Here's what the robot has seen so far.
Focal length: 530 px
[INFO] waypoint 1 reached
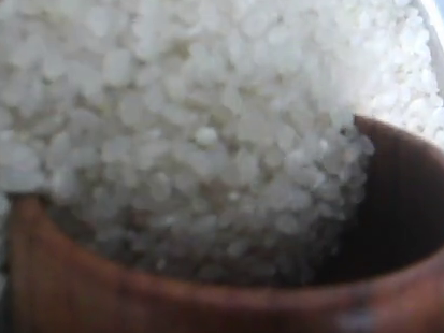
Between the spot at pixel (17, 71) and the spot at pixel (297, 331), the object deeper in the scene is the spot at pixel (17, 71).
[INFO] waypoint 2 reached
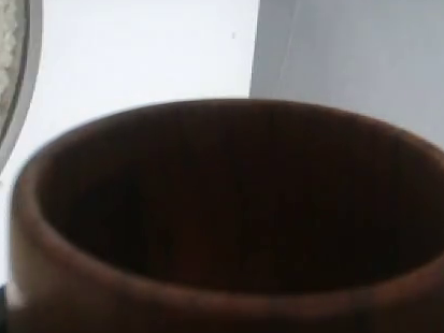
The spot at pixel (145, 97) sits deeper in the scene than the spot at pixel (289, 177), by 23.0 centimetres.
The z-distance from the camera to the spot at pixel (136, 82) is 33.7 centimetres.
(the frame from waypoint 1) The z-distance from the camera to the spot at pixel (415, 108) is 14.0 centimetres.
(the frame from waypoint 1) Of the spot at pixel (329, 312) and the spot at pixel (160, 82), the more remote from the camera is the spot at pixel (160, 82).
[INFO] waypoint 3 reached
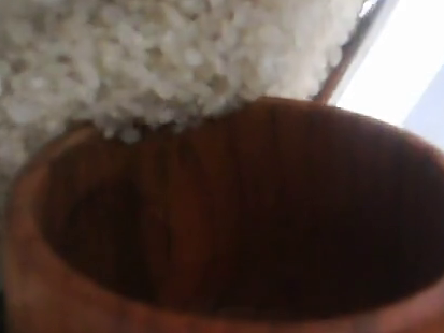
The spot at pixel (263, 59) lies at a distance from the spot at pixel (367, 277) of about 5.1 centimetres.
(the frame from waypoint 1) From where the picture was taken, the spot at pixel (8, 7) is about 8.0 centimetres away.
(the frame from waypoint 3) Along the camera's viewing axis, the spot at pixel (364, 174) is 10.7 centimetres out.
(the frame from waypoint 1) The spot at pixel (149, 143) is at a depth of 9.1 centimetres.
